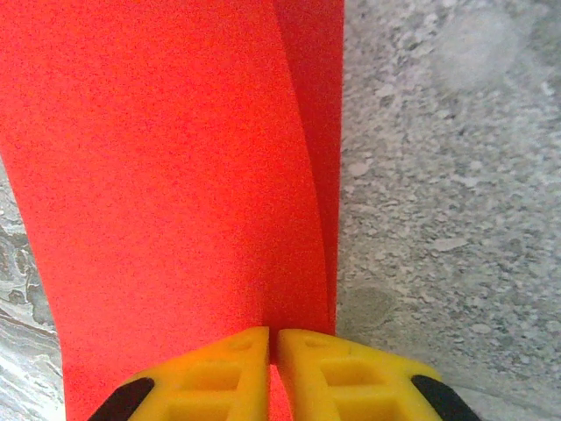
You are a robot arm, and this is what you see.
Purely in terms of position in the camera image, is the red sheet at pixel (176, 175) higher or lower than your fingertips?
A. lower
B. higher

B. higher

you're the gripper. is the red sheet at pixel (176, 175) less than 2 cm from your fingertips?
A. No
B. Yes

A. No

